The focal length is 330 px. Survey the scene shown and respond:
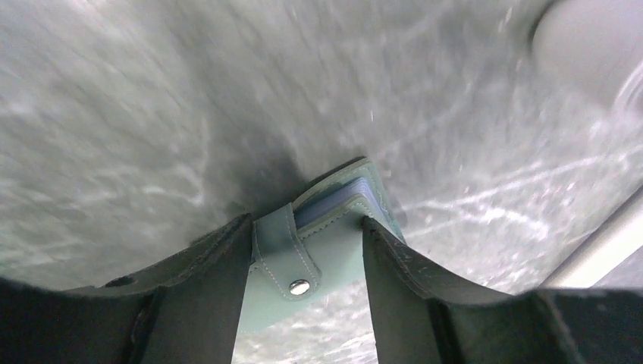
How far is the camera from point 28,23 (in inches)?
3.49

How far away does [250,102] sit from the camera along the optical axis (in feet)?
0.40

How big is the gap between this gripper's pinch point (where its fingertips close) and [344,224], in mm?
17

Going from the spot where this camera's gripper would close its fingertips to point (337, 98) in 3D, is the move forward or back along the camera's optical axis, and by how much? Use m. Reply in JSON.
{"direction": "back", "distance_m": 0.018}

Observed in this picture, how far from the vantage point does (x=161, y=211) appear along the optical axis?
146 millimetres

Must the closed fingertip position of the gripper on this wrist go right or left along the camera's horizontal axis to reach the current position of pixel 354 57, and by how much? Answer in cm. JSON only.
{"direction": "right", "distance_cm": 1.9}

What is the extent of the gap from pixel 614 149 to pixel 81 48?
0.29 metres

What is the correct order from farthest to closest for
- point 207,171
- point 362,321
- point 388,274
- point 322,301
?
point 362,321 → point 322,301 → point 207,171 → point 388,274

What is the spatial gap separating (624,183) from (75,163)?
35.4 centimetres

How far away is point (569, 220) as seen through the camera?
27.1 cm

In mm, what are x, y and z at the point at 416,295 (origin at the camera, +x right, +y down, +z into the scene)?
(20, 23, 66)

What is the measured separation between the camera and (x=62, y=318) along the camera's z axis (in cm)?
4.3

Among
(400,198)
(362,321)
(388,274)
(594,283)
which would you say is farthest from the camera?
(594,283)

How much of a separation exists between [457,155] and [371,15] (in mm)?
94

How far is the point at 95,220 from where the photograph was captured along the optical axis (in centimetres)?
13.9

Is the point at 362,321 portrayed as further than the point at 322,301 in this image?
Yes

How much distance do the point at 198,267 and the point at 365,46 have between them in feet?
0.31

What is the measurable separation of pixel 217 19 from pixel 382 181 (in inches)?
4.26

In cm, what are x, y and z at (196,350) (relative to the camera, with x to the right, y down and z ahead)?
(-3.1, 4.1, 8.1)

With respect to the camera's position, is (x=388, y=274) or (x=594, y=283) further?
(x=594, y=283)

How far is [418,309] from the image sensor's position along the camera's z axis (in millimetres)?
64

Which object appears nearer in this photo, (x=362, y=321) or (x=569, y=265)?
(x=362, y=321)

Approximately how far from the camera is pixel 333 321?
10.84 inches

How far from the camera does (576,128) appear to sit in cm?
18.8

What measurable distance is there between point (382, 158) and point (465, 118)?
0.04 meters

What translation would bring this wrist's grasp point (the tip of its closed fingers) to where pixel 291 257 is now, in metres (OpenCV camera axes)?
(-0.007, 0.016, 0.000)

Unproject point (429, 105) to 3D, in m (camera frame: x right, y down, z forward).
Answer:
(0.049, -0.035, 0.146)
